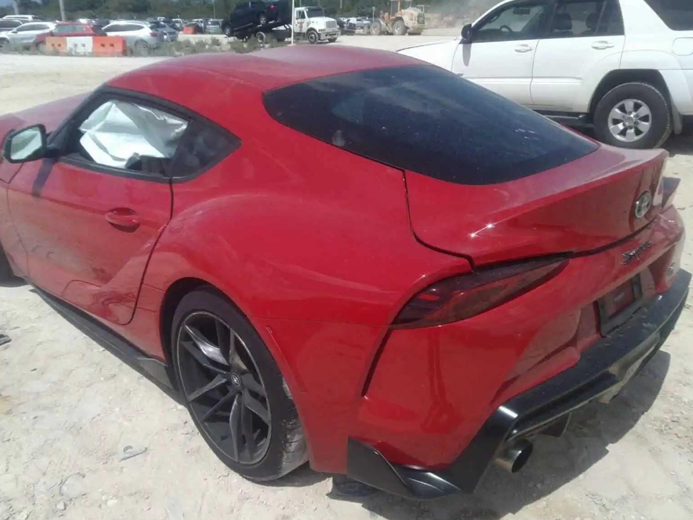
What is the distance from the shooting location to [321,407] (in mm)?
2170

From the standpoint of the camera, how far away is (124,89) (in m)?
3.09

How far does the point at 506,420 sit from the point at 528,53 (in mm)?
7053

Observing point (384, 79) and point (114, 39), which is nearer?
point (384, 79)

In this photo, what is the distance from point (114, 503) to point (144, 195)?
4.14 feet

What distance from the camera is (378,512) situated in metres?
2.51

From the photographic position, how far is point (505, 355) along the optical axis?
6.35ft

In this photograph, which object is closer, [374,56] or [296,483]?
[296,483]

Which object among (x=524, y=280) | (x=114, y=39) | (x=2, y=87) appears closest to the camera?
(x=524, y=280)

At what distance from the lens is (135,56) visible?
26036mm

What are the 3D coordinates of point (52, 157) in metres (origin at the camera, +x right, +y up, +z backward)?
(-1.52, 0.53, -3.34)

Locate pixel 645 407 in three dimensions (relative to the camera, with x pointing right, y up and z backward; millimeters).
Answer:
(1354, -667, -3009)

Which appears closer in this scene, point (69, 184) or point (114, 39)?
point (69, 184)

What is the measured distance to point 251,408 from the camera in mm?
2481

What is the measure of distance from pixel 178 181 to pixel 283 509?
1.37 m

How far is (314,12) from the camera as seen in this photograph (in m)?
36.8

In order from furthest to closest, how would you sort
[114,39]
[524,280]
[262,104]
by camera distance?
[114,39] → [262,104] → [524,280]

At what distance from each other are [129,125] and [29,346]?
1462 millimetres

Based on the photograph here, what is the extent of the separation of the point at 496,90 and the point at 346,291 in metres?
7.26

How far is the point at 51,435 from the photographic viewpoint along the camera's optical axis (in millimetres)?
2978

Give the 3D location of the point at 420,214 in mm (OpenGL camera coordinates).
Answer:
(228, 140, -2033)

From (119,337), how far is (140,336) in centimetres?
26

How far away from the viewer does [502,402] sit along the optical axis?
6.50ft
